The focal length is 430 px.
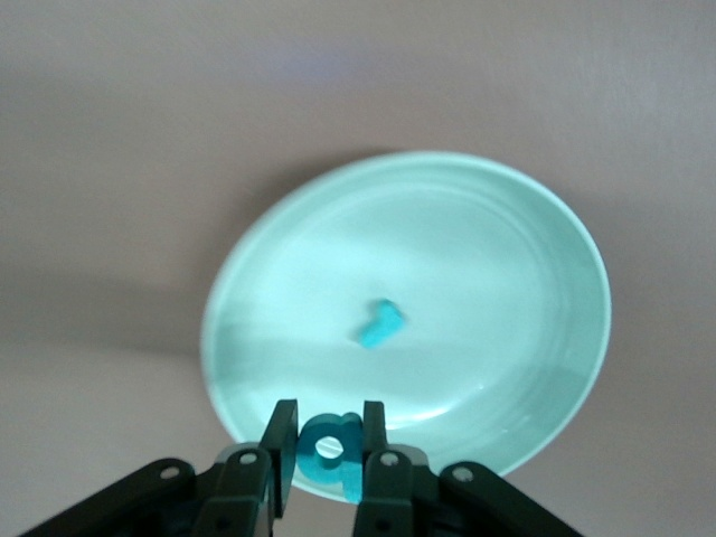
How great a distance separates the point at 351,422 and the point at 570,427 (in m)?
0.19

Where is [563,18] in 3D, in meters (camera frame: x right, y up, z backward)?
(0.087, 0.109, -0.185)

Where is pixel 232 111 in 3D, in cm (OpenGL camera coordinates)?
(-5.6, 6.9, -18.7)

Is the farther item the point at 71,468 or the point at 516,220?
the point at 71,468

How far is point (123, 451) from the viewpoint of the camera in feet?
0.83

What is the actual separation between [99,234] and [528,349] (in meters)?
0.23

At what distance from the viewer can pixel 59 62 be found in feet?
0.57

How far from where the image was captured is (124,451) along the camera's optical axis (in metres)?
0.25

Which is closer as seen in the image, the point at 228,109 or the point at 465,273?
the point at 228,109

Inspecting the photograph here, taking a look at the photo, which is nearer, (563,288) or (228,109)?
(228,109)

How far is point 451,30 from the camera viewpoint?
0.18 metres

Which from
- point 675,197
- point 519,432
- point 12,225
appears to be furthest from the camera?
point 519,432

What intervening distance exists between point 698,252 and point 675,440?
0.14 meters

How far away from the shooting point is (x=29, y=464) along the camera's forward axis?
250 millimetres

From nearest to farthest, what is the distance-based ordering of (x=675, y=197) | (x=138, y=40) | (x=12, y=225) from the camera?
(x=138, y=40)
(x=12, y=225)
(x=675, y=197)

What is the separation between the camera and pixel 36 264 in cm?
20.5

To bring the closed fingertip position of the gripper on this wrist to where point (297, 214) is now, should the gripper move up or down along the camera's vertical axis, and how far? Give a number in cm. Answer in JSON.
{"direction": "up", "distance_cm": 8.4}

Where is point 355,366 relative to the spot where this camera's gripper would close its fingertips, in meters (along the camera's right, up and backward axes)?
(0.008, 0.007, -0.072)

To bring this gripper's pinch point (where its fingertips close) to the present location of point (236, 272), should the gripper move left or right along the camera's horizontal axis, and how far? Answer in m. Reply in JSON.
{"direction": "left", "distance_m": 0.044}

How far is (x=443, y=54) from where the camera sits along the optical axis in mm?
186

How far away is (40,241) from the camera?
0.20 metres

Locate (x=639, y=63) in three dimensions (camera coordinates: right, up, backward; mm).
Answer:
(126, 94, -195)

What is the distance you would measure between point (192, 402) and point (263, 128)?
0.16 m

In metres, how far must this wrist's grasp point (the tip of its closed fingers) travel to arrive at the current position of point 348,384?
0.08

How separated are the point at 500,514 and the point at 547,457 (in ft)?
0.72

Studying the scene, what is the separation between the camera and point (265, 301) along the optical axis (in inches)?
8.33

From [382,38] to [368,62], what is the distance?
0.035ft
